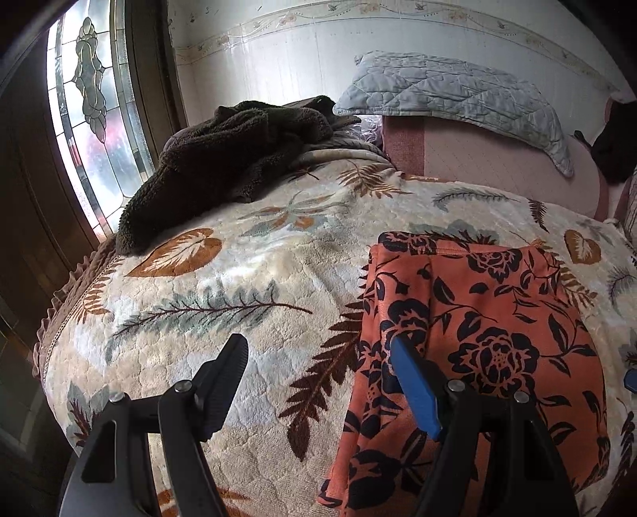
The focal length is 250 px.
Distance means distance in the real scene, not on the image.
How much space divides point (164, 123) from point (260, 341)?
3.381 ft

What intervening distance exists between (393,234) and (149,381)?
0.28m

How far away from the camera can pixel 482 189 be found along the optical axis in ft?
1.41

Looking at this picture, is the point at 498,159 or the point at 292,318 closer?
the point at 292,318

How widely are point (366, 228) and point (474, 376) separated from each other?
251mm

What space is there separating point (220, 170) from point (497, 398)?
0.48 metres

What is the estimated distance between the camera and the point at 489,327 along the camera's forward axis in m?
0.14

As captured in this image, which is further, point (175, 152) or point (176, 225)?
point (176, 225)

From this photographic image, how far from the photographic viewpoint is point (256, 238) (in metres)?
0.33

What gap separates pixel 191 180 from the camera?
1.196 ft

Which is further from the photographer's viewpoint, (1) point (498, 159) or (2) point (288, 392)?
(1) point (498, 159)

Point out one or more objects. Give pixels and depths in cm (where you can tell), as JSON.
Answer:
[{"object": "stained-glass window", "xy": [92, 103]}, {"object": "pink headboard", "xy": [498, 158], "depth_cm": 42.3}, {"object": "dark brown fleece cloth", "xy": [223, 158], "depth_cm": 39.1}, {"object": "leaf-patterned bed blanket", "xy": [239, 278], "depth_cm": 26.7}, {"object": "grey quilted pillow", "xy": [458, 95], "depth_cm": 34.5}]

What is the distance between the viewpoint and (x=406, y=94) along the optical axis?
0.39 metres

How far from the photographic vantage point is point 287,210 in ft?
1.23

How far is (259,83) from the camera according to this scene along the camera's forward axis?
0.72 metres

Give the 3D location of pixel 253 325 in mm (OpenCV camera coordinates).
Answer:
(-58, 47, 213)

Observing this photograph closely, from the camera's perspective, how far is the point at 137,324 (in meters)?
0.22

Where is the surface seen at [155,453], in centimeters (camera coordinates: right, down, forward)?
(-13.0, 14.3, 12.2)
